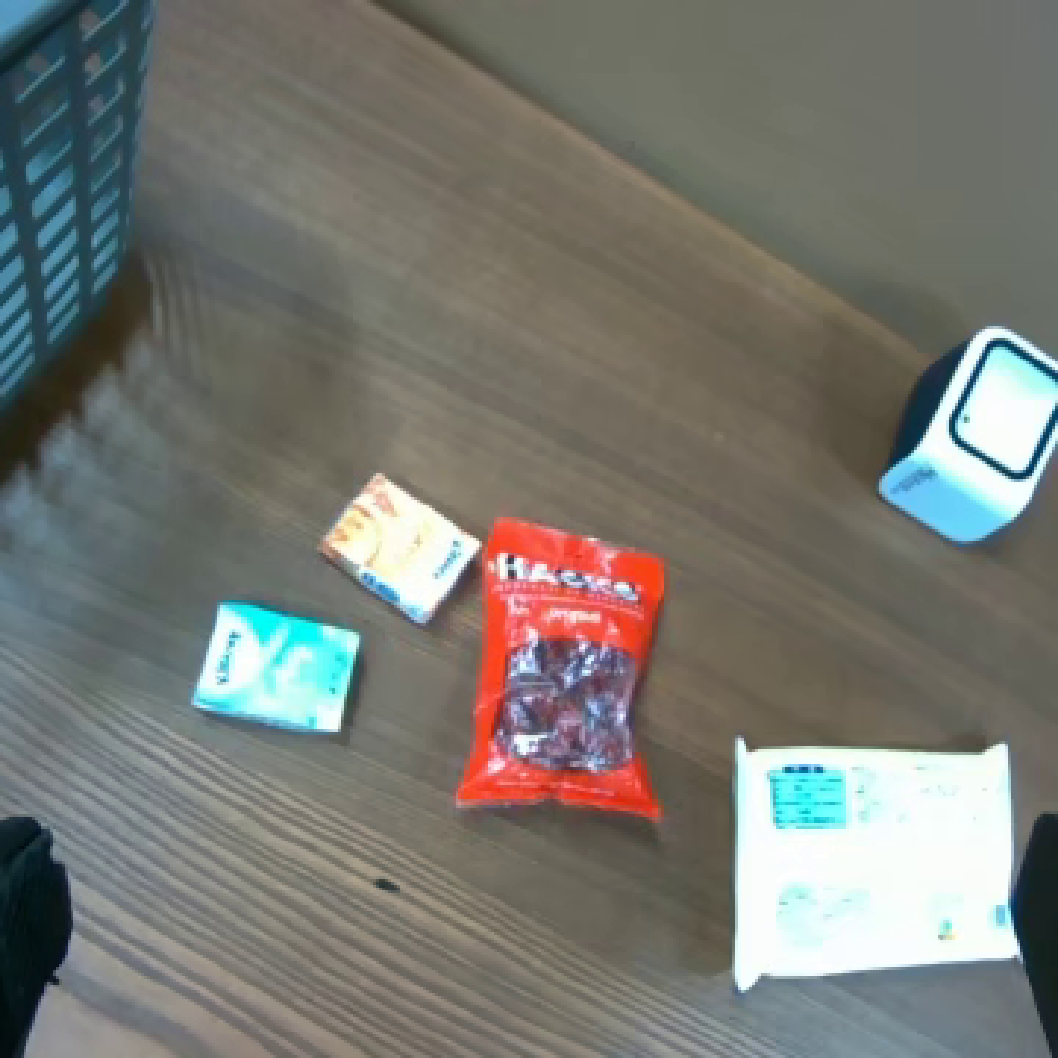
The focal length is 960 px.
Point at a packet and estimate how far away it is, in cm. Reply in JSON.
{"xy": [577, 589], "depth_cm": 55.2}
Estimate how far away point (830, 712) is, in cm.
60.7
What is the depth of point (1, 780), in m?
0.451
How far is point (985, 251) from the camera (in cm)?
65.6
